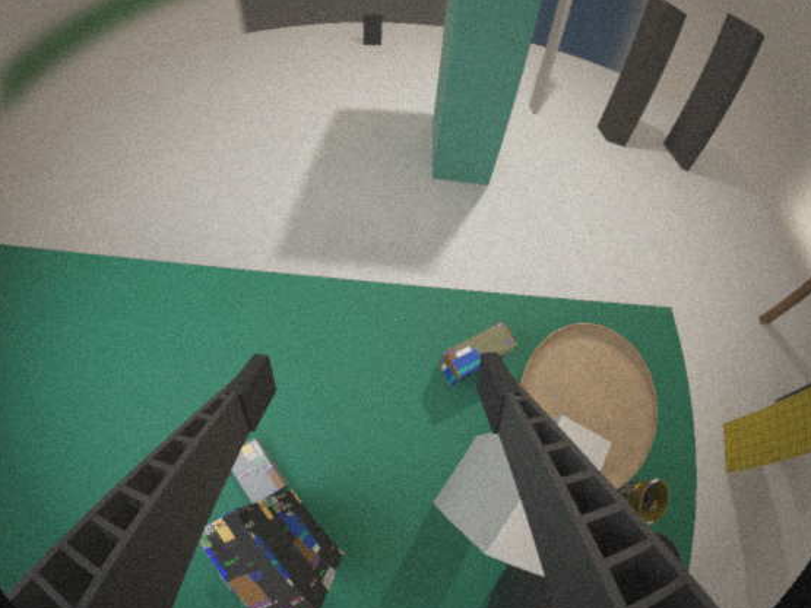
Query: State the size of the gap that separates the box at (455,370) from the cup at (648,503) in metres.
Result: 0.219
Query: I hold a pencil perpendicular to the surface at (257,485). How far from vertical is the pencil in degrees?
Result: 0
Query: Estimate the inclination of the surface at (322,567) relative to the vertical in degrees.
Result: 0
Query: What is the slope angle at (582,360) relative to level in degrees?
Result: 0
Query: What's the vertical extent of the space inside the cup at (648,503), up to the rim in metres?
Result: 0.043
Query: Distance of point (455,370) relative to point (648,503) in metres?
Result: 0.295
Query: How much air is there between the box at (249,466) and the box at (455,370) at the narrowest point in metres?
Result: 0.188
